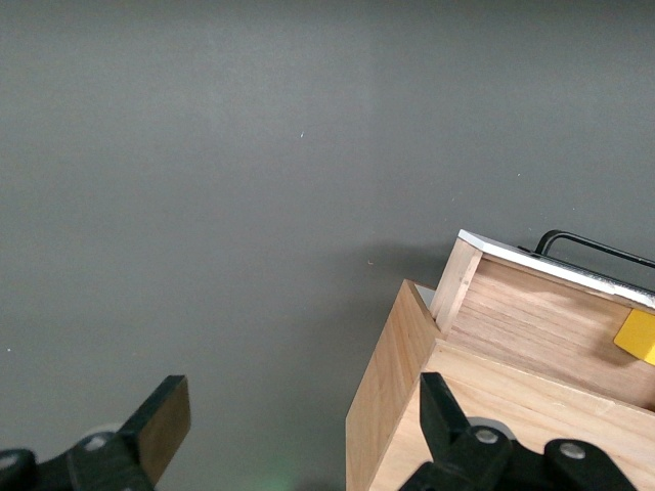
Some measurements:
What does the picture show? A robot gripper's black fingers are near a wooden box-like unit with an open drawer, a black handle and a yellow block inside.
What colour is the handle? Black
Find the distance between the spot at 395,51 and the camera. It's 50.8cm away.
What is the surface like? It is a plain, smooth grey surface.
Can you tell how far the spot at 295,338 is from the camera? Looks like 60.4cm.
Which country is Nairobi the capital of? Kenya
Is the box seen at 389,410 more remote from the camera than the spot at 487,374? Yes
